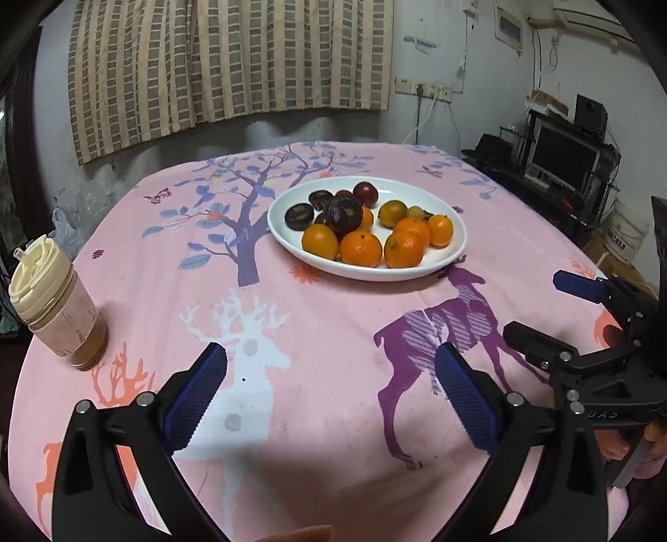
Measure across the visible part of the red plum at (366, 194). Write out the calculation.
True span ≈ 4.0 cm
Opposite edges: (357, 183), (375, 204)
Apparent span = sqrt((375 - 357)^2 + (204 - 183)^2) = 28 px
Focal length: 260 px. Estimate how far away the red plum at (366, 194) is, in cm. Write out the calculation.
Depth = focal length * true span / apparent span = 260 * 4.0 / 28 = 37.1 cm
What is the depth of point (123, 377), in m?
0.160
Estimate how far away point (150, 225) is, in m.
0.347
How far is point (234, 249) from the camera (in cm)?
30.3
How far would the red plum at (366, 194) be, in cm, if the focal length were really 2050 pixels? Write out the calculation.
Depth = focal length * true span / apparent span = 2050 * 4.0 / 28 = 292.9 cm
